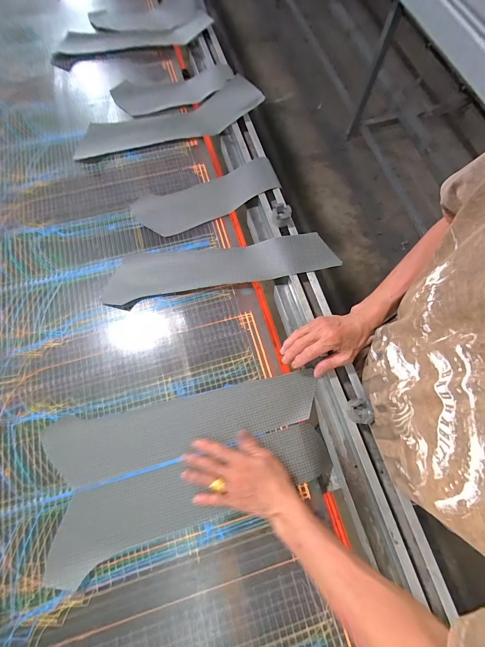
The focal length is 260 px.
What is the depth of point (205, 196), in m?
0.565
